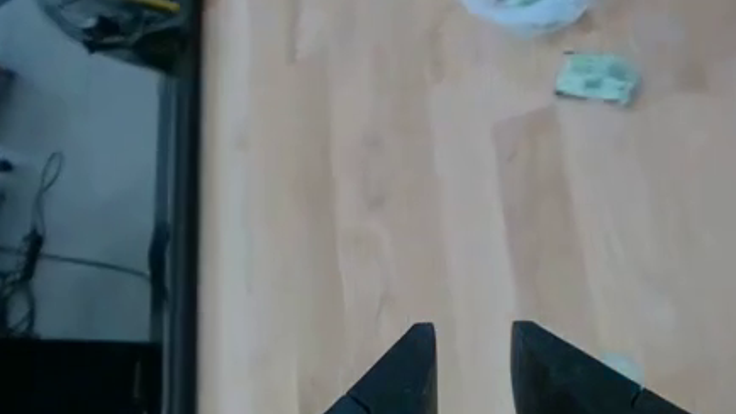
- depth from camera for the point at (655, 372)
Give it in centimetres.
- Maybe 29.8 cm.
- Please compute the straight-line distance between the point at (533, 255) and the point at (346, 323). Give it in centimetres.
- Straight line: 15.5 cm.
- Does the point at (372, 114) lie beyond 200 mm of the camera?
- yes
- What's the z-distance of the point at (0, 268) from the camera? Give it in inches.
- Approximately 102.7 in.
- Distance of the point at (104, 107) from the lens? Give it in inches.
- 97.7 in.
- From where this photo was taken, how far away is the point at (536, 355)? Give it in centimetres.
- Roughly 8.5 cm.
